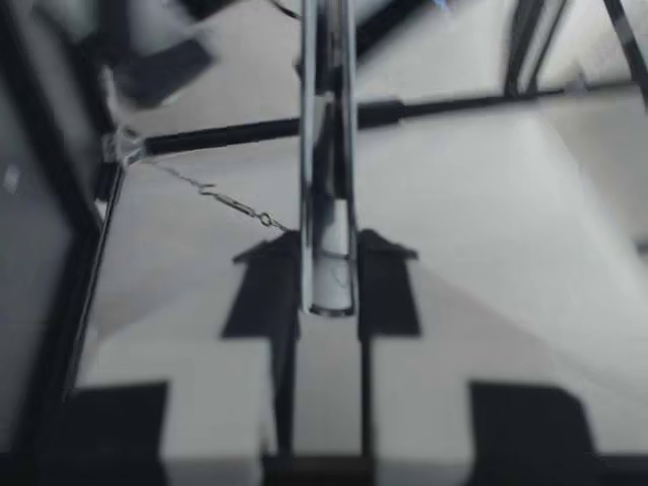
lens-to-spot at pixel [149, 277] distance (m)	0.749
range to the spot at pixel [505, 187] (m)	0.802
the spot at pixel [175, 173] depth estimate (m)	0.884
